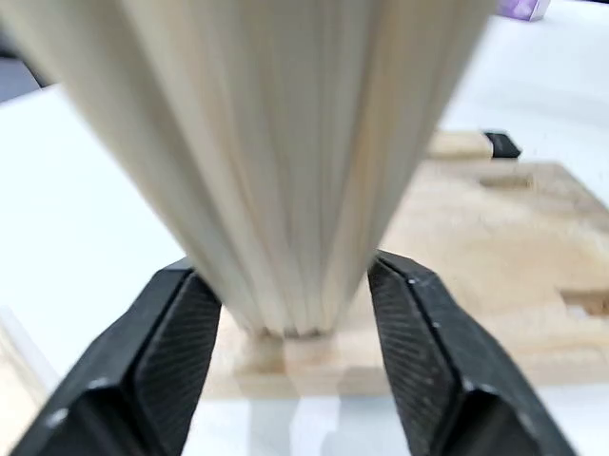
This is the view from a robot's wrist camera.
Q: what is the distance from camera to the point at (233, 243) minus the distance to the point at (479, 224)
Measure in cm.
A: That's about -9.5 cm.
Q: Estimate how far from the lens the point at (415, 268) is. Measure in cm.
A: It's about 7.3 cm away.
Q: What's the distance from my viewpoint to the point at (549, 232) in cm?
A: The depth is 14.3 cm.
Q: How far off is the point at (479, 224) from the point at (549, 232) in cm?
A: The distance is about 3.0 cm.
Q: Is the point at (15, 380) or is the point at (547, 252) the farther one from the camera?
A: The point at (547, 252), by depth.
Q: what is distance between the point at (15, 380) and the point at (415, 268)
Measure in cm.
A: Straight line: 15.2 cm.
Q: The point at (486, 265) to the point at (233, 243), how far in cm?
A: Estimated: 11.8 cm.
